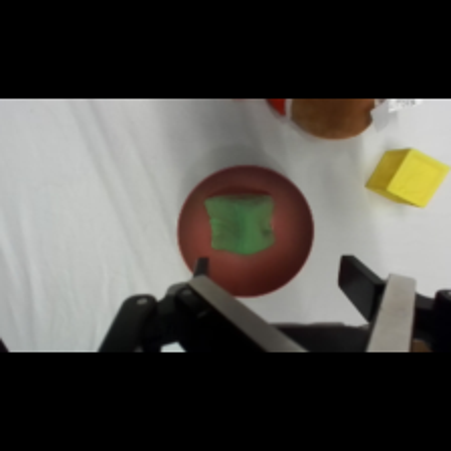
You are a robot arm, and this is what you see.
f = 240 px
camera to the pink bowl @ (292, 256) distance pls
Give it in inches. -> The pink bowl @ (292, 256) appears at a camera distance of 13.4 in.
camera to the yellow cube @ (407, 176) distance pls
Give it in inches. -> The yellow cube @ (407, 176) appears at a camera distance of 11.6 in.
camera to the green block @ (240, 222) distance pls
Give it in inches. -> The green block @ (240, 222) appears at a camera distance of 13.3 in.
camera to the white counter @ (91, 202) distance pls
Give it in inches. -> The white counter @ (91, 202) appears at a camera distance of 14.3 in.
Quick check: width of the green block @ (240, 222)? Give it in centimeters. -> The width of the green block @ (240, 222) is 8.5 cm.
